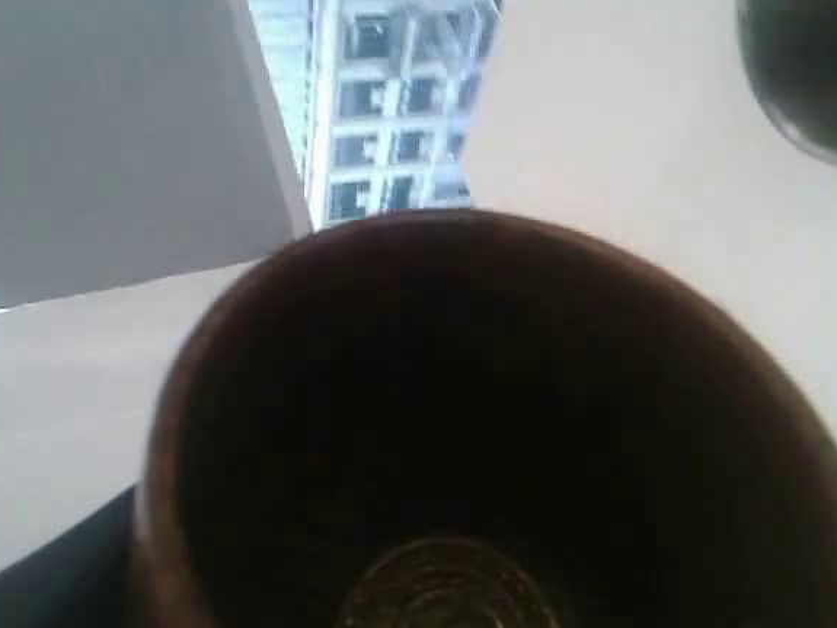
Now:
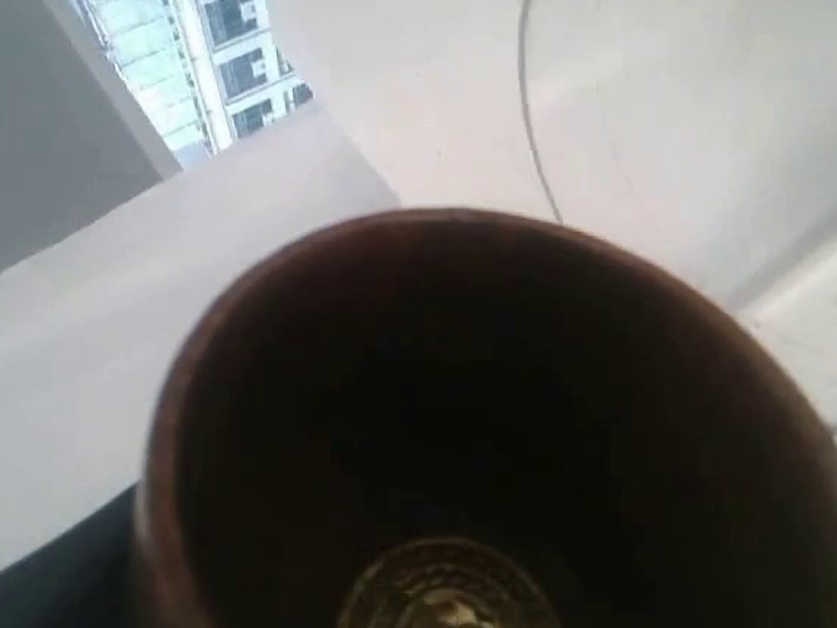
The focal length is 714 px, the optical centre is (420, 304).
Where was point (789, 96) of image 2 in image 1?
out of view
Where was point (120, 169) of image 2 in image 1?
[248, 214]
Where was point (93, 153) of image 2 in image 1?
[231, 192]
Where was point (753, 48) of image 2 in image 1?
out of view
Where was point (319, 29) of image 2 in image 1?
[506, 167]
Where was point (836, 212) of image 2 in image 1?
out of view
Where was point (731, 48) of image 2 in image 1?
out of view
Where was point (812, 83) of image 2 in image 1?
out of view
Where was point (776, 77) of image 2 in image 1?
out of view
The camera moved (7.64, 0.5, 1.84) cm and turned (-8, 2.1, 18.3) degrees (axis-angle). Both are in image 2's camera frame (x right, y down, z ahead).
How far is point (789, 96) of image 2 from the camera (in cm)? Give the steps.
In image 1: out of view, so can't triangulate
Depth by eye ≈ 25.2 cm
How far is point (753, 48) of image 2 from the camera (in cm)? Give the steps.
In image 1: out of view, so can't triangulate
Depth by eye ≈ 25.4 cm
